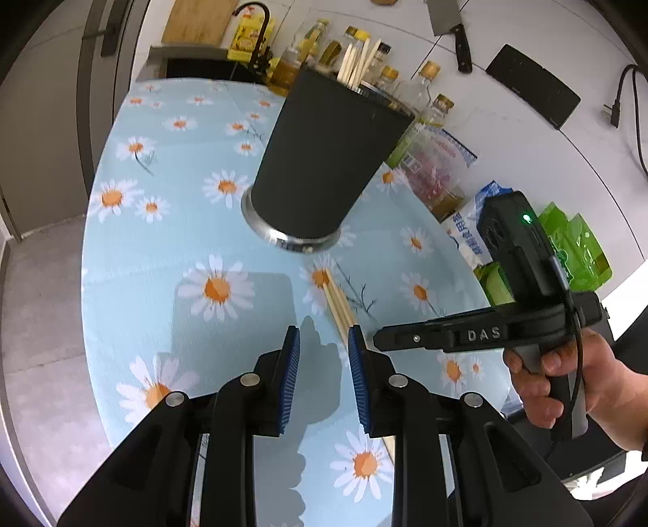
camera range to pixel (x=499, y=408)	244 millimetres
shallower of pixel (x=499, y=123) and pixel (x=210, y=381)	pixel (x=210, y=381)
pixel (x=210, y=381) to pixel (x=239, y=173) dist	241 millimetres
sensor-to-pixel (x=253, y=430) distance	65 millimetres
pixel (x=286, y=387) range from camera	83 millimetres
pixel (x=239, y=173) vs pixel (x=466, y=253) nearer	pixel (x=239, y=173)
